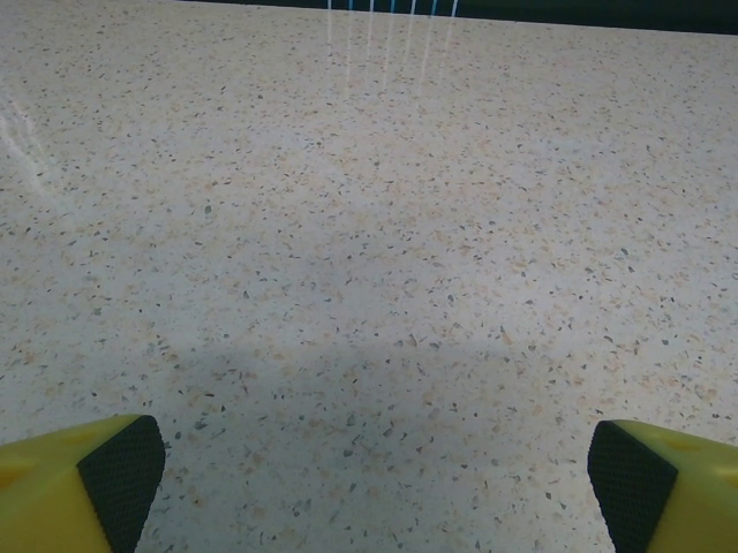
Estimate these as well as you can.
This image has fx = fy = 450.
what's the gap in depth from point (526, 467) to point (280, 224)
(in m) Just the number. 0.065
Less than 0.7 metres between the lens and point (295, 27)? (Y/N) Y
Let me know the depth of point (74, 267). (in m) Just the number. 0.199
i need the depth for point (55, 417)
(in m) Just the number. 0.158
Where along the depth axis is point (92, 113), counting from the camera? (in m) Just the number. 0.270
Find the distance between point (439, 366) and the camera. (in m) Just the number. 0.180
